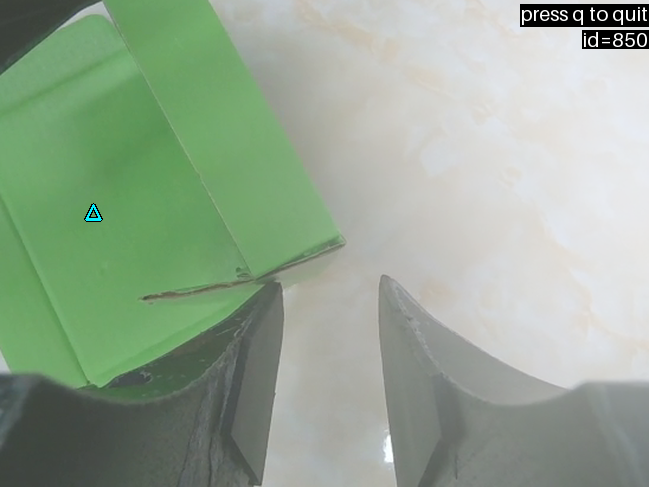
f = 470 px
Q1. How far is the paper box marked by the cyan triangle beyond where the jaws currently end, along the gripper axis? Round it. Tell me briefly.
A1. Around 4 cm to go.

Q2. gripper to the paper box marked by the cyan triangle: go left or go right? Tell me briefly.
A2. Easy: left.

